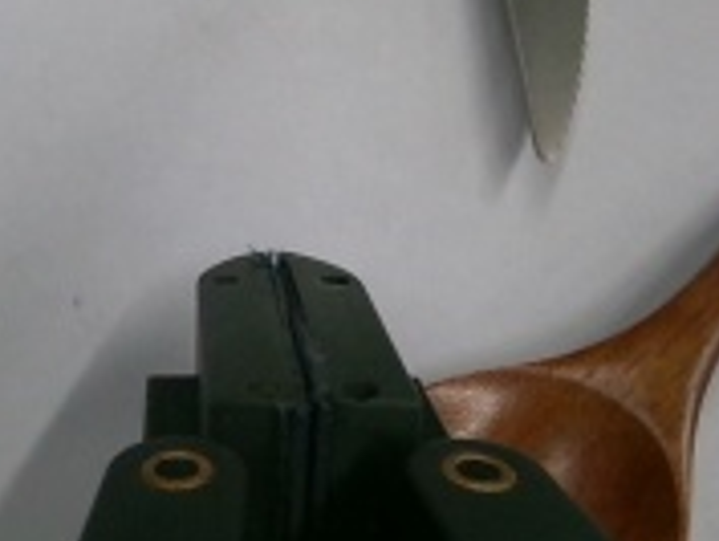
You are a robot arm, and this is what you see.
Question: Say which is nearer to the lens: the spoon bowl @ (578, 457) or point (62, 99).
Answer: the spoon bowl @ (578, 457)

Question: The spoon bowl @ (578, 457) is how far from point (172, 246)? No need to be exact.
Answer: 0.06 meters

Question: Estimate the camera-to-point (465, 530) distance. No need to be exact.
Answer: 0.06 meters

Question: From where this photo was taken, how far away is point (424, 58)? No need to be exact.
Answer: 0.15 meters

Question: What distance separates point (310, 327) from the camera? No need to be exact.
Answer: 0.09 meters

